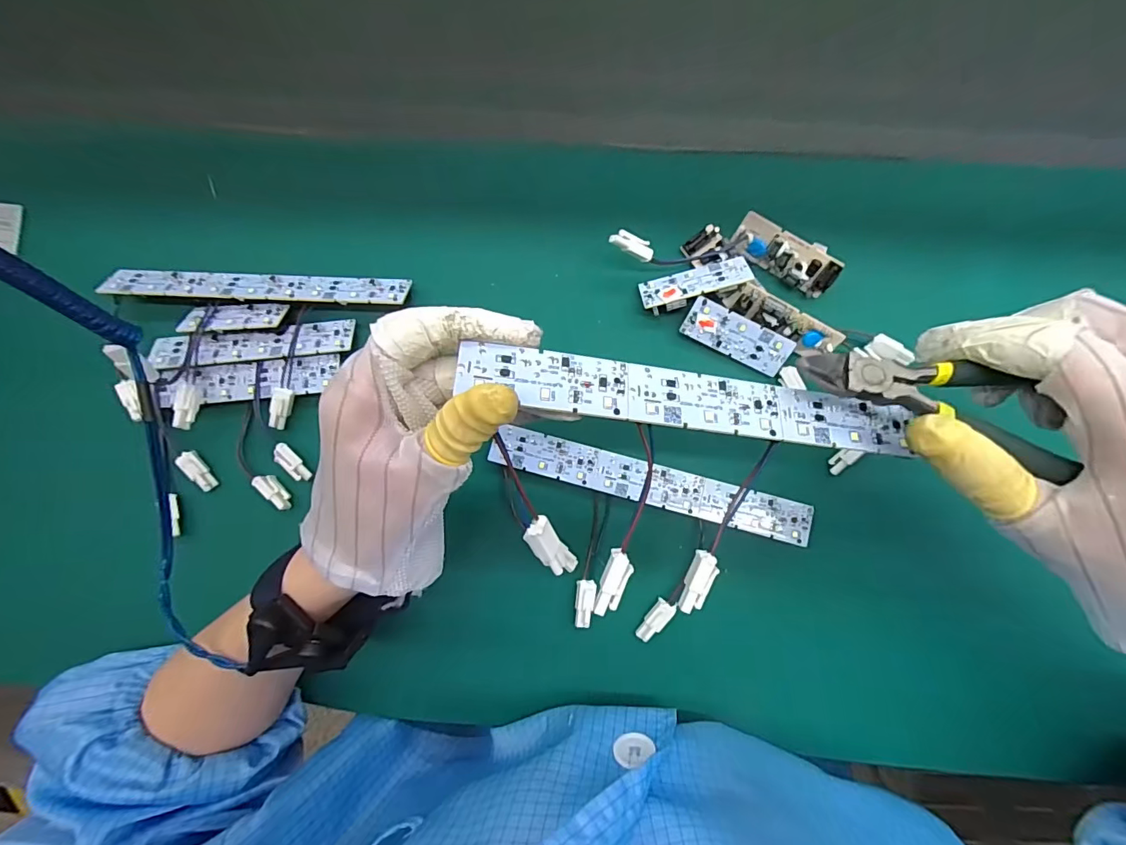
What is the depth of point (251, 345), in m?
0.299
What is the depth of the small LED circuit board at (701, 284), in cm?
29.6
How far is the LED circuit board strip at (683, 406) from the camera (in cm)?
19.0
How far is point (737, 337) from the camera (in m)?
0.290
